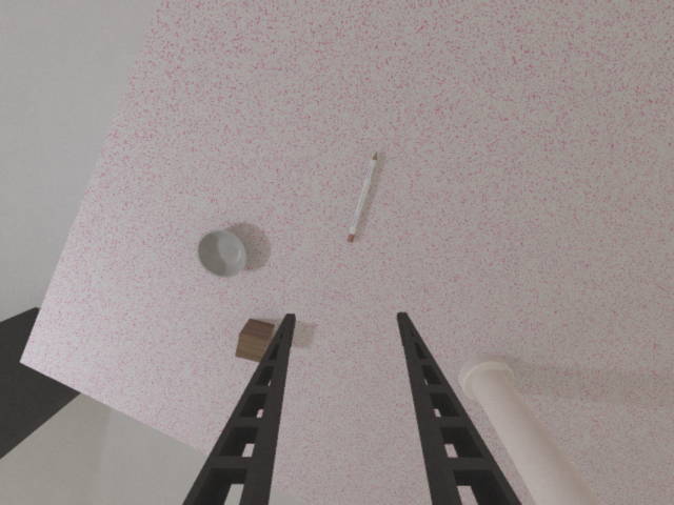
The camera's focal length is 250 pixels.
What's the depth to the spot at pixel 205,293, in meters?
0.435 meters

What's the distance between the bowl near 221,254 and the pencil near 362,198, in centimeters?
24.1 centimeters

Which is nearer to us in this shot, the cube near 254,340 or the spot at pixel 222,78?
The spot at pixel 222,78

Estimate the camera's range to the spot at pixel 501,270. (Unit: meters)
0.410 meters

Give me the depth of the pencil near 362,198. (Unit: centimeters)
37.4 centimeters

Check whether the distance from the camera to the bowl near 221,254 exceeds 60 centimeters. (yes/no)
No

